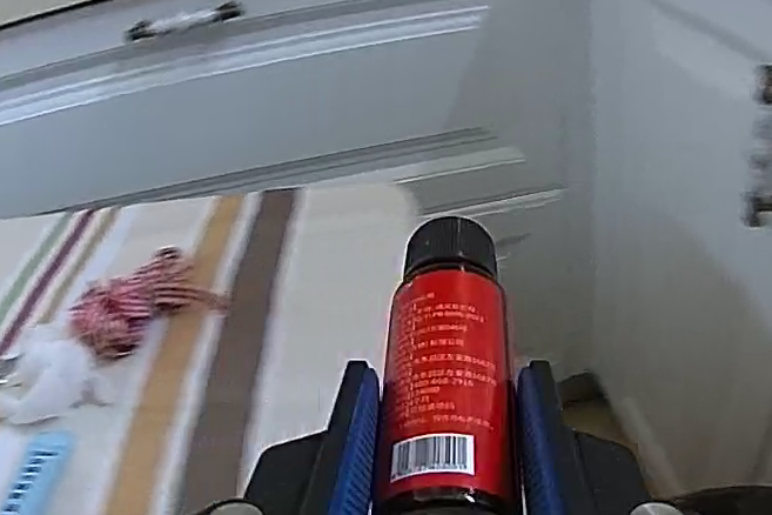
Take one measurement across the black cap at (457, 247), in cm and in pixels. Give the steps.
Physical size ≈ 1.7 cm
Opposite edges: (408, 247), (494, 247)
Size in the image = 494 - 408 = 86 px
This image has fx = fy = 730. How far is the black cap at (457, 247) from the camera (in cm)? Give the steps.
Depth = focal length × physical size / size in the image = 730 × 1.7 / 86 = 14.4 cm
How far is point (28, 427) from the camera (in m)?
0.29
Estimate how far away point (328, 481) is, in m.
0.09
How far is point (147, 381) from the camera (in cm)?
32.2
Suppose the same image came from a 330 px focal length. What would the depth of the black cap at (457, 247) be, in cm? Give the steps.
Depth = focal length × physical size / size in the image = 330 × 1.7 / 86 = 6.5 cm
